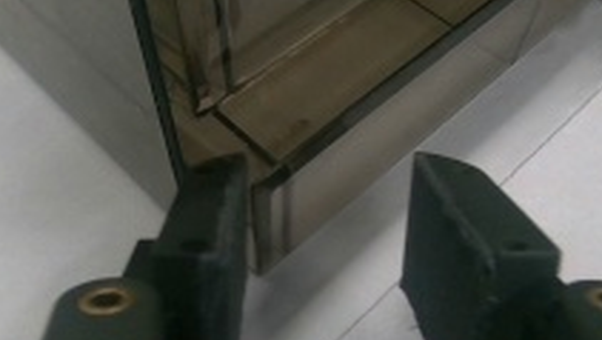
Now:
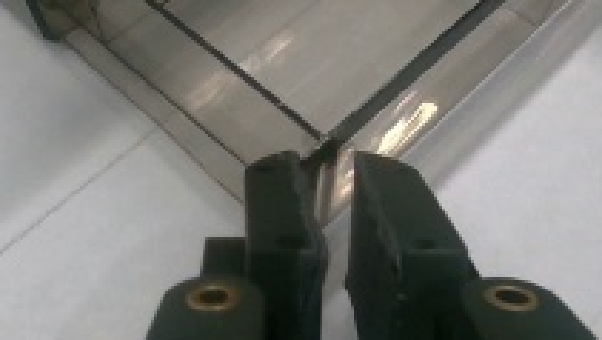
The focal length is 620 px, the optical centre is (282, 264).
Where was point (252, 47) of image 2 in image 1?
hidden
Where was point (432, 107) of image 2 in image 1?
out of view
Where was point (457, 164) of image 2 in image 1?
out of view
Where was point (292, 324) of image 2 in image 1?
on the gripper
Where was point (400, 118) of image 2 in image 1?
out of view
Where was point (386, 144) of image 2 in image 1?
out of view
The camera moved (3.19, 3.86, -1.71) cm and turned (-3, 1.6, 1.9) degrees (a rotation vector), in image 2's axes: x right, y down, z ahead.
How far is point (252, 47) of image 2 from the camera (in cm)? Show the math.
In image 1: hidden, so can't triangulate
Depth ≈ 14.2 cm
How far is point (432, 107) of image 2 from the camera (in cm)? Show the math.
In image 1: out of view, so can't triangulate
Depth ≈ 12.9 cm
